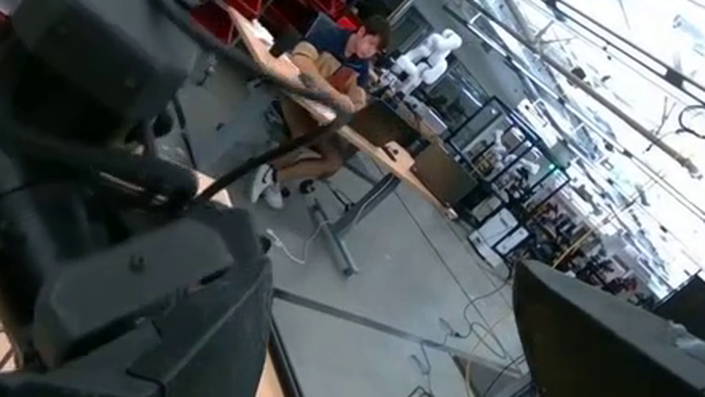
Input: What is the distance between the camera and pixel <630, 177> in m? Leave out the unit.
Output: 4.83
Input: How far does the camera sit from pixel <656, 212> in m? Leave out the unit.
Output: 4.72
Input: I need to know which is nearer the camera, pixel <74, 305> or pixel <343, 364>.
Output: pixel <74, 305>
